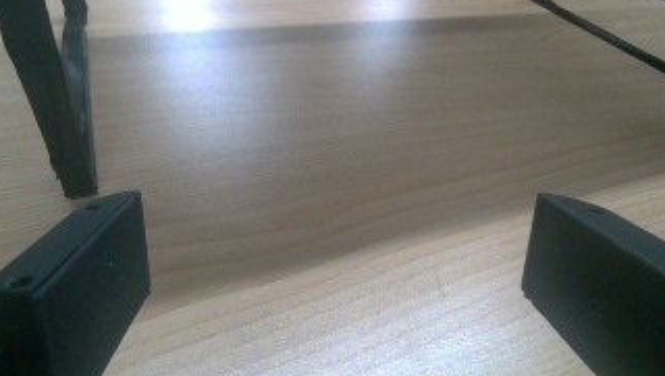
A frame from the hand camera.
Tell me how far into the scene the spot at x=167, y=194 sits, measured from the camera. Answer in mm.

156

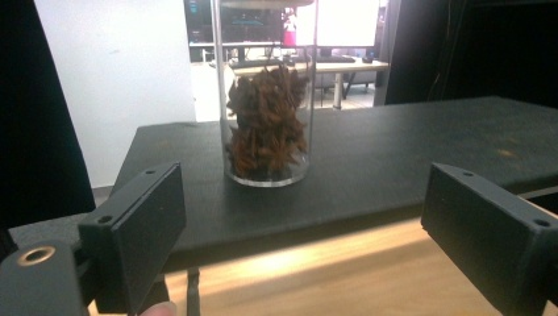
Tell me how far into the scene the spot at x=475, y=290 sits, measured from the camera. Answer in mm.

282

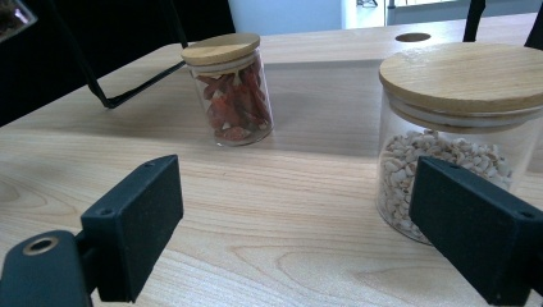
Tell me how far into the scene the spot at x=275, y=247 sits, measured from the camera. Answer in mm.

164

